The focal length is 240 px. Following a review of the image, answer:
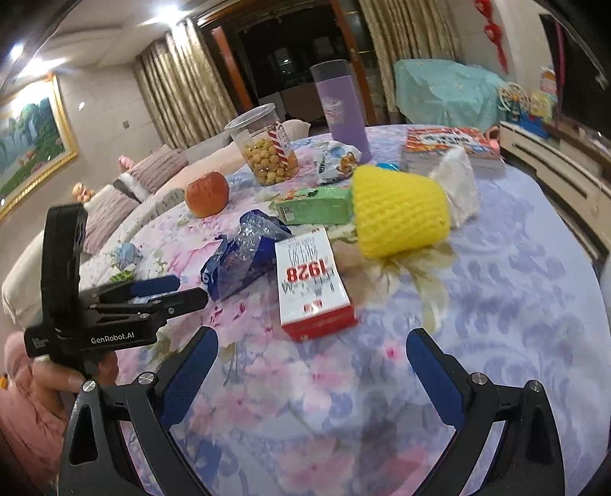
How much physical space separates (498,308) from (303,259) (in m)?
0.15

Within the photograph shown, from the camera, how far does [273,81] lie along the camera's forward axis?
2.75 metres

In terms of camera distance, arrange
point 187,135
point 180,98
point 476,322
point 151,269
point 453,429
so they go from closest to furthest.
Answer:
point 453,429, point 476,322, point 151,269, point 180,98, point 187,135

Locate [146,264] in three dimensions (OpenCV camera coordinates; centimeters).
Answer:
(-29.7, 0.5, 35.1)

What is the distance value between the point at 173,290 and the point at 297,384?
17.6cm

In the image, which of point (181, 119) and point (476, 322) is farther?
point (181, 119)

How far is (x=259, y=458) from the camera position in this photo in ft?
0.34

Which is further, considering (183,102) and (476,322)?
(183,102)

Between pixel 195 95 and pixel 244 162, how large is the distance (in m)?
1.46

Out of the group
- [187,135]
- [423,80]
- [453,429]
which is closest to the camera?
[453,429]

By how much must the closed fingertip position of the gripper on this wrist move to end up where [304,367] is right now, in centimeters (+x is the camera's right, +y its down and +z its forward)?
(-0.5, 3.6, 2.0)

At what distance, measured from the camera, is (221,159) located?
5.278 ft

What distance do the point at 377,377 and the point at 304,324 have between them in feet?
0.19

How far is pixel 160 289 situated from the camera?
0.709 feet

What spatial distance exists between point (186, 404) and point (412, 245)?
17.1cm

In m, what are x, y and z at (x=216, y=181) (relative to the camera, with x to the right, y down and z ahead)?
(-0.174, -0.149, 0.393)

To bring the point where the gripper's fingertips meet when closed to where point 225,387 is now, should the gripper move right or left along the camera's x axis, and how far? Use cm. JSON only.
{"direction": "left", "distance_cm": 6.6}

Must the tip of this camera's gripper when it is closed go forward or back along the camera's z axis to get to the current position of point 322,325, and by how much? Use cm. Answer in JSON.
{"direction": "forward", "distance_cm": 2.3}

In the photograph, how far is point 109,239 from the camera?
1179 mm

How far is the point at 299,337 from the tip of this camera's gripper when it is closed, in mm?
34

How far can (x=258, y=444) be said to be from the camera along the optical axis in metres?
0.11

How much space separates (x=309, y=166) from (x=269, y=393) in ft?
1.36

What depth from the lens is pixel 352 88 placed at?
0.30 meters

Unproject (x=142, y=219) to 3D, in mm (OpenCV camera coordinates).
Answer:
(-1064, -271, 1189)

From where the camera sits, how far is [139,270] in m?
0.34

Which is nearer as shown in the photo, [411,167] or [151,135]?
[411,167]

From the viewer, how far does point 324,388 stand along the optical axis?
13.3 cm
